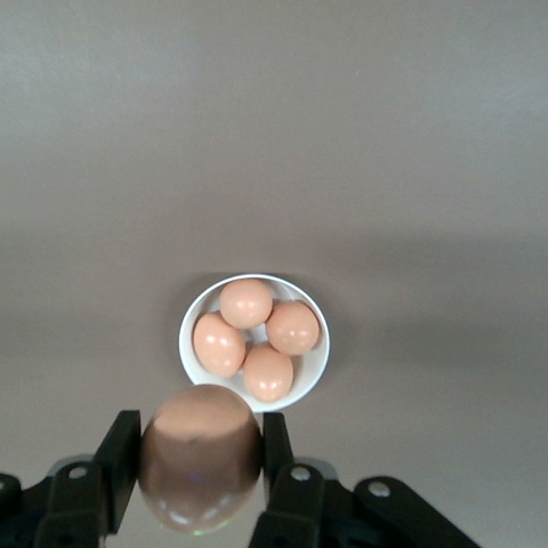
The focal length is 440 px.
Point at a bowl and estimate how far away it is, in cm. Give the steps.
Position in the image: (309, 365)
Edge pixels: (189, 308), (323, 371)
Size in the image = sqrt((323 - 189)^2 + (371 - 308)^2) = 148 px
True size: about 12.0 cm
Depth = focal length * true size / size in the image = 440 * 12.0 / 148 = 35.7 cm
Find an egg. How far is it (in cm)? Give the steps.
Position in the image: (246, 299)
Edge pixels: (220, 303), (272, 303)
Size in the image = 272 - 220 = 52 px
True size: about 4.0 cm
Depth = focal length * true size / size in the image = 440 * 4.0 / 52 = 33.8 cm
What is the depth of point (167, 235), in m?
0.377
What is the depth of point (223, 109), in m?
0.347
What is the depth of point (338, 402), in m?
0.414
